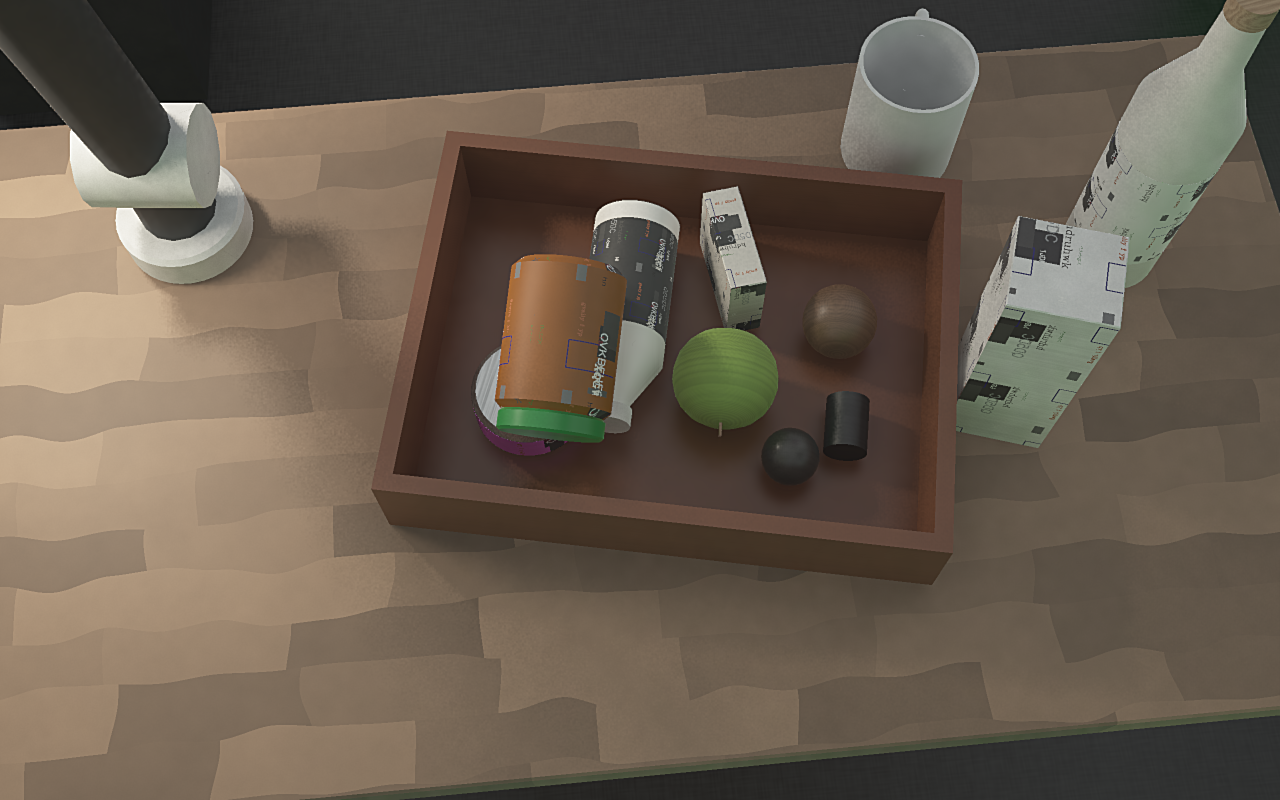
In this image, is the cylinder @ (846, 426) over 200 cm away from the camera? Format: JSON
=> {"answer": false}
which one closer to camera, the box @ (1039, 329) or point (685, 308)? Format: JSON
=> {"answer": "box @ (1039, 329)"}
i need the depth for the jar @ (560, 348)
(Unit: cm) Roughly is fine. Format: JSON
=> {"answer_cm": 92}
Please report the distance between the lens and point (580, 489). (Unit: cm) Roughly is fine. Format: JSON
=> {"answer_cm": 102}
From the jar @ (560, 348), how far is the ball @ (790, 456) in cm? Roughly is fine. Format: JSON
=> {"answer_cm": 19}
